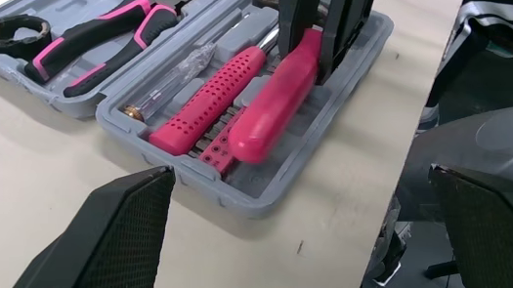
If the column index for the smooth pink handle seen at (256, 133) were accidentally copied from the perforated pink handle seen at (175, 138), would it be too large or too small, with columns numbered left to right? too small
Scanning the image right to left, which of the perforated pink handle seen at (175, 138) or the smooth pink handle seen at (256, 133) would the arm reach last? the perforated pink handle
